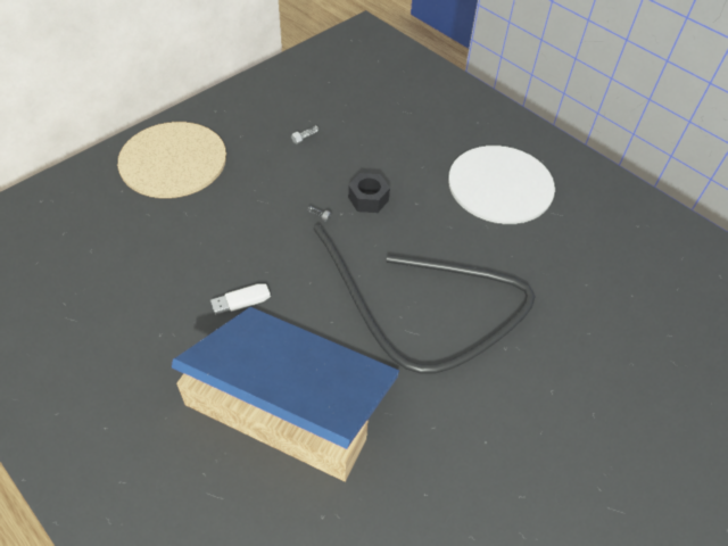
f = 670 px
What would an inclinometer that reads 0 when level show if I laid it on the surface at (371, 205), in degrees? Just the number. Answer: 88
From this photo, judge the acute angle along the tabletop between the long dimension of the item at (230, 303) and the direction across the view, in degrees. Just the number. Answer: 23
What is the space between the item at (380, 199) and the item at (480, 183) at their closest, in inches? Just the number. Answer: 2.3
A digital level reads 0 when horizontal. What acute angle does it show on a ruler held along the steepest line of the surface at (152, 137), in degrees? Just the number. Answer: 0
